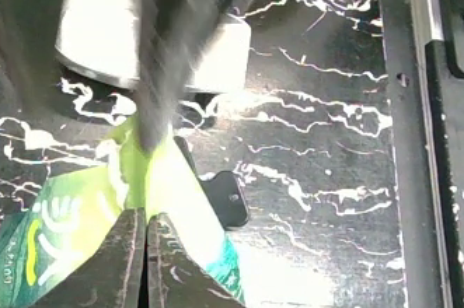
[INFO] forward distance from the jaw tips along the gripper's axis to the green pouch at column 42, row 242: 1.7 centimeters
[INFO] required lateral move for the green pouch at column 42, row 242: left
